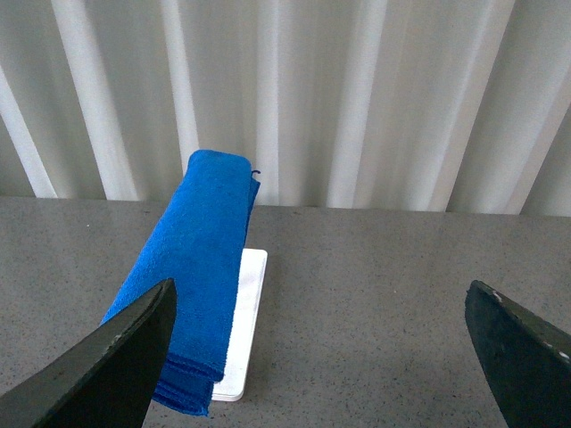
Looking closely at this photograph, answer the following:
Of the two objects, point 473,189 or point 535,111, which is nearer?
point 535,111

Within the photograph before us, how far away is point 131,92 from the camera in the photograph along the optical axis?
60.3 cm

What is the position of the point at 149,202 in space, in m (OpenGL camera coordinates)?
(-0.270, 0.033, -0.705)

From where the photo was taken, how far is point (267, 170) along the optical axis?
2.180ft

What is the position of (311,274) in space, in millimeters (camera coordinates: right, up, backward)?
(40, -82, -533)

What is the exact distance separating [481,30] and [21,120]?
0.75m

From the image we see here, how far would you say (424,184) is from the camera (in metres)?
0.68

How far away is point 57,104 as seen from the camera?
62.8 centimetres

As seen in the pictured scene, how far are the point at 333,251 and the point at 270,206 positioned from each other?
7.03 inches

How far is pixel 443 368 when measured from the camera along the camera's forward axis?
0.40m

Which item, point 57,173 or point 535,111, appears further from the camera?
point 57,173

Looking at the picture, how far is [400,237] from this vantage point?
630 millimetres

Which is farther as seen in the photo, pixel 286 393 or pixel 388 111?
pixel 388 111

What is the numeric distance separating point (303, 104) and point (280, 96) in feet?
0.15

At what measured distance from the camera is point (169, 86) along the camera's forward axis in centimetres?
60.0

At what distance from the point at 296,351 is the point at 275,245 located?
0.21 metres

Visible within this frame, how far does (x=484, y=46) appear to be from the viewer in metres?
0.53

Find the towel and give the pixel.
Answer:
[192, 267]
